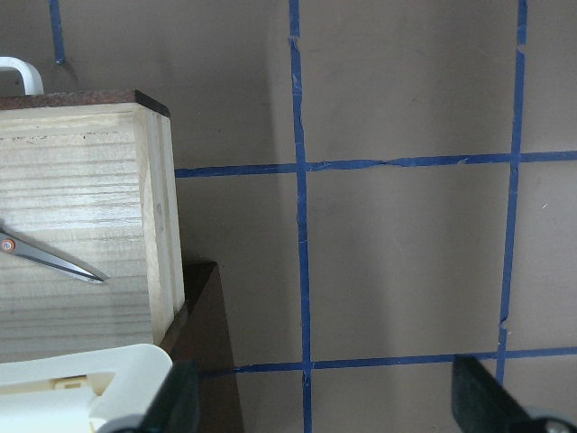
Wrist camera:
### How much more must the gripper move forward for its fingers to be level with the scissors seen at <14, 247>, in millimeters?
Around 185 millimeters.

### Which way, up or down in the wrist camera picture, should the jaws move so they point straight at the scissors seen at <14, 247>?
Up.

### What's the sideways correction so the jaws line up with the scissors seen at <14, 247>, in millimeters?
Left: 239 millimeters.

